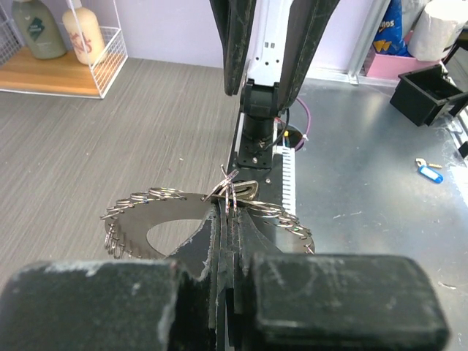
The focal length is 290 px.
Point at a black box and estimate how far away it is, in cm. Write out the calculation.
Location: (423, 96)
Edges: (404, 73), (444, 112)
Apparent size = sqrt((444 - 404)^2 + (112 - 73)^2) = 56 px
Real size ≈ 12.9 cm
Depth = focal length * real size / apparent size = 290 * 12.9 / 56 = 66.8 cm
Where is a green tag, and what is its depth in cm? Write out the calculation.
Location: (36, 28)
Edges: (30, 36), (41, 20)
Apparent size = sqrt((41 - 30)^2 + (36 - 20)^2) = 19 px
Real size ≈ 4.9 cm
Depth = focal length * real size / apparent size = 290 * 4.9 / 19 = 74.8 cm
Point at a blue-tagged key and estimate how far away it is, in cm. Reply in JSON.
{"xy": [426, 171], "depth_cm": 59.1}
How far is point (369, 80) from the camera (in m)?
0.794
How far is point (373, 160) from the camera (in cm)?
61.1
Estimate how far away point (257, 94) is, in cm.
50.9
